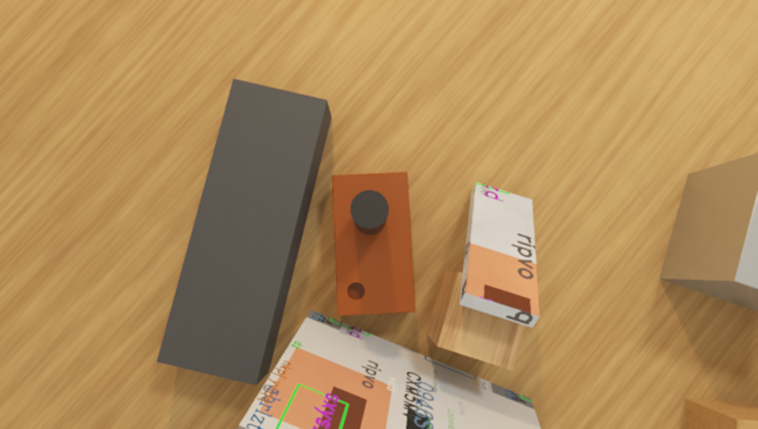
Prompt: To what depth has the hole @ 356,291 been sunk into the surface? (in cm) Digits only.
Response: 0.9

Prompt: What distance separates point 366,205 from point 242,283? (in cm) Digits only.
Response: 9.8

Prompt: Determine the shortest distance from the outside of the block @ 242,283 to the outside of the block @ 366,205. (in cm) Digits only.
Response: 1.3

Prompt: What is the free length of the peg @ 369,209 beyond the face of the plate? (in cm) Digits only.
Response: 5.5

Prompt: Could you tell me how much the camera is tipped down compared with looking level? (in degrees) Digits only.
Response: 84

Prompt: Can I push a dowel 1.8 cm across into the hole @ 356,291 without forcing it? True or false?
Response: false

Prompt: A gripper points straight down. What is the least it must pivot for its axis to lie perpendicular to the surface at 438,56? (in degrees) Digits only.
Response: 0

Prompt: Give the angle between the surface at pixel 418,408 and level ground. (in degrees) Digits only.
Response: 71

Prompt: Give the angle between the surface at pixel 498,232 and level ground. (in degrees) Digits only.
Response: 46

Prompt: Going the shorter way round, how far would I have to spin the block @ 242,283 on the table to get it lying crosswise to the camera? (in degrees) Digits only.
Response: 77

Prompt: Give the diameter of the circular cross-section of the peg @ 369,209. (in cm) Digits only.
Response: 2.1

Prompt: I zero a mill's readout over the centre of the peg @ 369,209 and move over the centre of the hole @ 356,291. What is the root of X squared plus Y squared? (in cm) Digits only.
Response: 4.6

